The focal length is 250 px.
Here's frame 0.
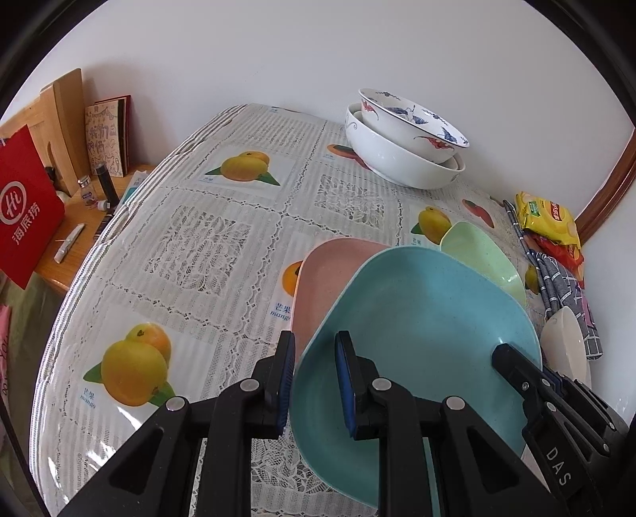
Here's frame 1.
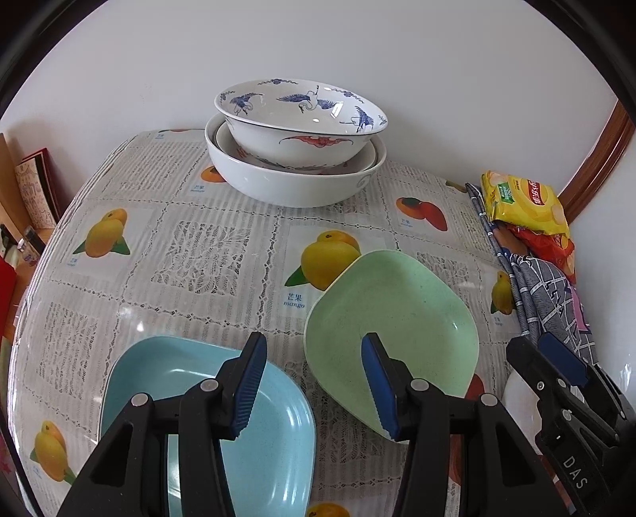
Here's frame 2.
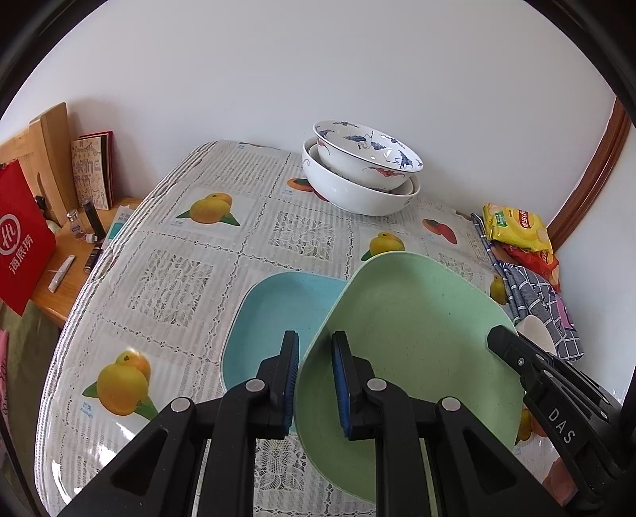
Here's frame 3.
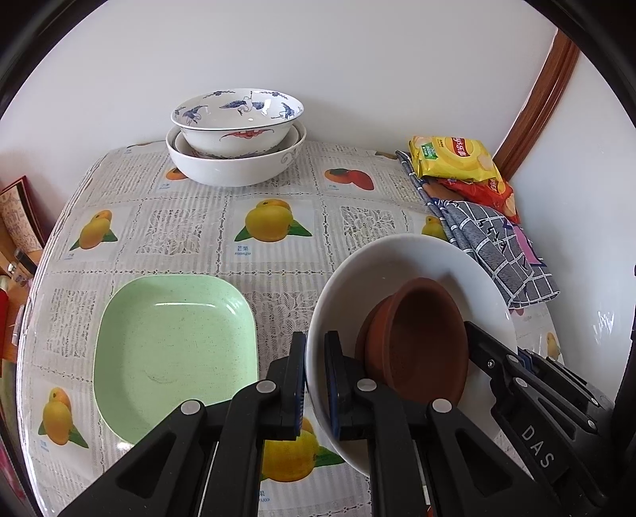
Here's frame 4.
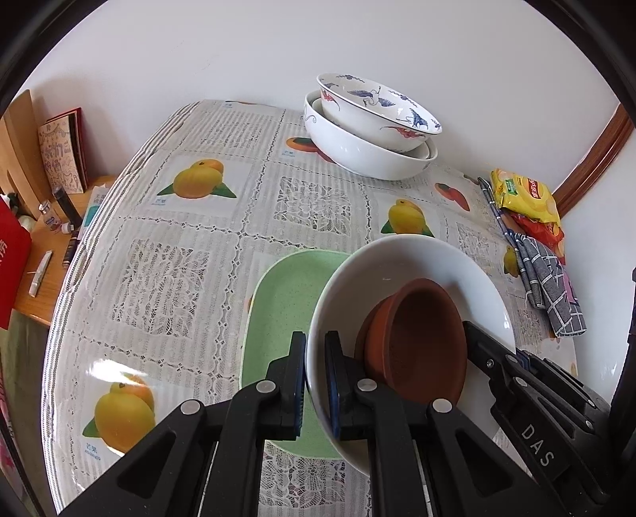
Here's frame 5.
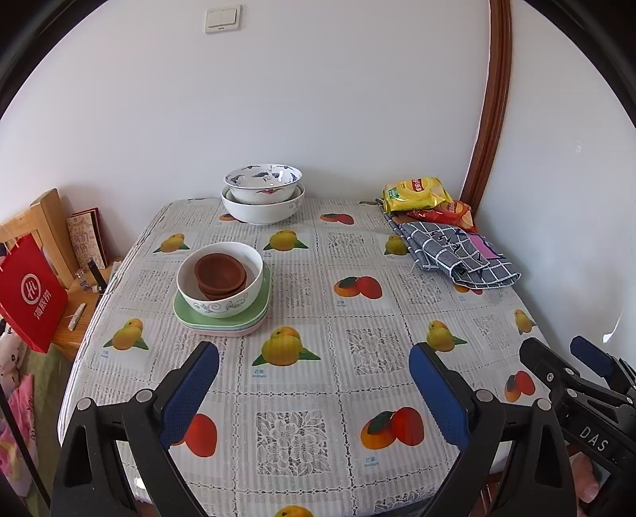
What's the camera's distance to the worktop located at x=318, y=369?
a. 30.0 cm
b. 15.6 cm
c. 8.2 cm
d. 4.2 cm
a. 30.0 cm
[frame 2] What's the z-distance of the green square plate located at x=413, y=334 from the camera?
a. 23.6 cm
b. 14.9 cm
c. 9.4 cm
b. 14.9 cm
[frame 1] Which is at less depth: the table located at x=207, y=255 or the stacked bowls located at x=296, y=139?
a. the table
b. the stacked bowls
b. the stacked bowls
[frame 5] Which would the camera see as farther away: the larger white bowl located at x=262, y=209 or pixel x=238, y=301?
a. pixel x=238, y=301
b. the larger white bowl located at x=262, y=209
b. the larger white bowl located at x=262, y=209
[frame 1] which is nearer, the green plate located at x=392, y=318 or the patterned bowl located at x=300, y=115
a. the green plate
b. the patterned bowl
a. the green plate
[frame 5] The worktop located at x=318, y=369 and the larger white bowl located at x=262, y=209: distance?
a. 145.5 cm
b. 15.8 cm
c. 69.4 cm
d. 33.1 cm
d. 33.1 cm
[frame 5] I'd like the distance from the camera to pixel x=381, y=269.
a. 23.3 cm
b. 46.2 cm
b. 46.2 cm
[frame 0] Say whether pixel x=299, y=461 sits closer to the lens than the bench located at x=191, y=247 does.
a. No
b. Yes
b. Yes
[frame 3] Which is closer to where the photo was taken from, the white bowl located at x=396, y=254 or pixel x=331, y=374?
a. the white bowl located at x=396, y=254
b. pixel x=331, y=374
b. pixel x=331, y=374
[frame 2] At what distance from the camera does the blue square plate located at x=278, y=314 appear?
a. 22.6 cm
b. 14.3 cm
a. 22.6 cm
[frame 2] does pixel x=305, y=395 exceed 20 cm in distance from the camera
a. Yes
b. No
b. No
